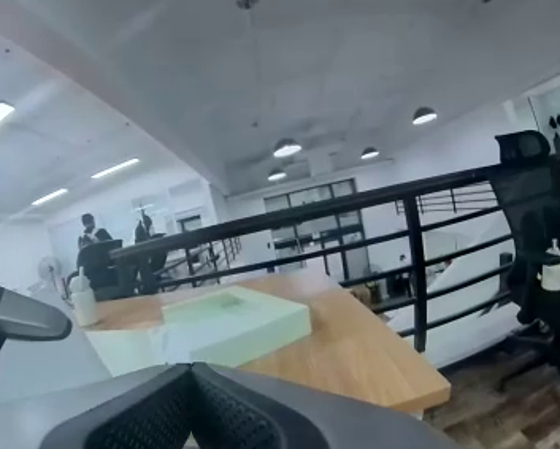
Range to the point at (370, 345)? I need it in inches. 15.3
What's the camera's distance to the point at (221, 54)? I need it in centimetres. 284.9
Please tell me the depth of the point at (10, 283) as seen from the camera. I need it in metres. 3.009
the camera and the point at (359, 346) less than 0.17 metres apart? nope
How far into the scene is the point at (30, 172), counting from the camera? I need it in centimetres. 303.5
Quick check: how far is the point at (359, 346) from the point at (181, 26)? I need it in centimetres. 317.4
